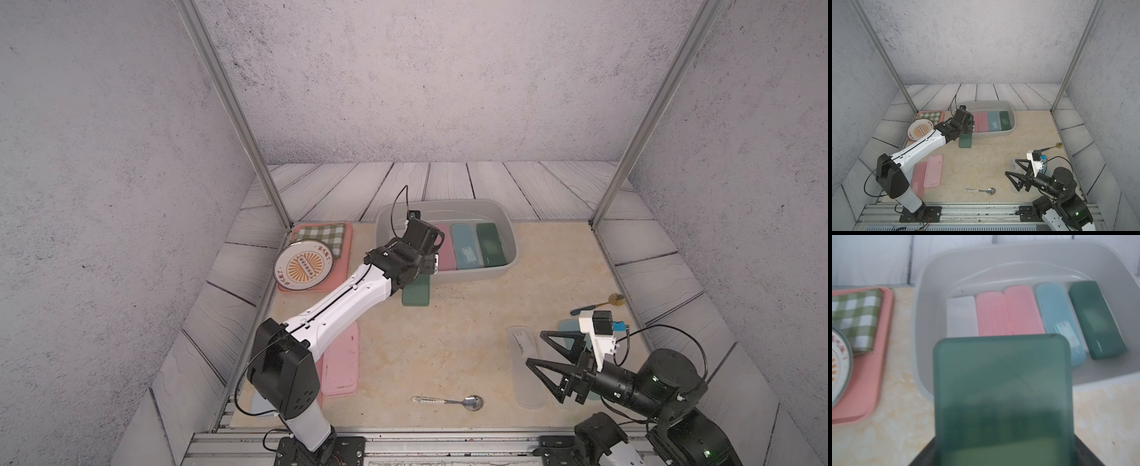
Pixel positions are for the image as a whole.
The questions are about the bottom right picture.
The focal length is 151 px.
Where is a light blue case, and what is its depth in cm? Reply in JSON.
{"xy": [1056, 315], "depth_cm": 36.0}
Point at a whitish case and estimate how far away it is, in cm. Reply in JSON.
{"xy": [961, 318], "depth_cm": 34.8}
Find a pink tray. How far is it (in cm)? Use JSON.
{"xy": [856, 400], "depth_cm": 29.8}
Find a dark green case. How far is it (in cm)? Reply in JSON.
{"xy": [1096, 318], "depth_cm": 35.1}
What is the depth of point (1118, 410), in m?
0.312
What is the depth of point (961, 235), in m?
0.338
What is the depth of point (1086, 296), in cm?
37.1
